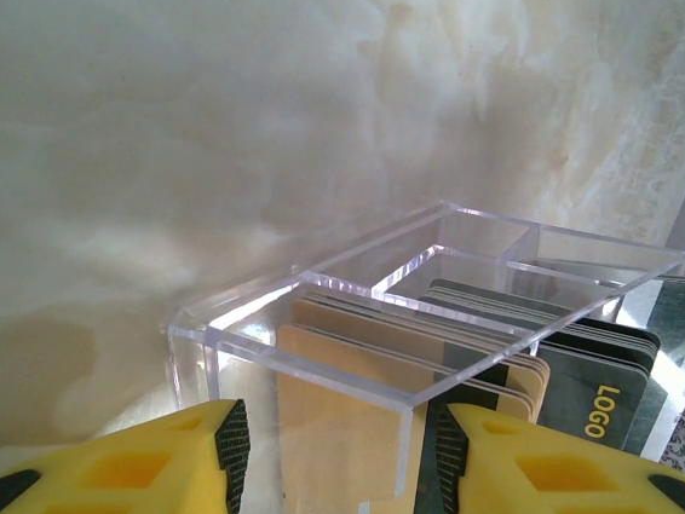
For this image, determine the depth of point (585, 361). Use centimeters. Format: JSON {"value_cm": 10.6}
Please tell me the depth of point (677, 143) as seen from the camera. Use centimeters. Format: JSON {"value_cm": 37.1}
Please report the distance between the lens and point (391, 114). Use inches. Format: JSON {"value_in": 4.7}
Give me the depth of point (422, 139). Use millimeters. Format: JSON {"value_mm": 131}
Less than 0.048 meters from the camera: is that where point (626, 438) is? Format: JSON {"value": false}
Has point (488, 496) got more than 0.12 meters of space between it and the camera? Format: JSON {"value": false}
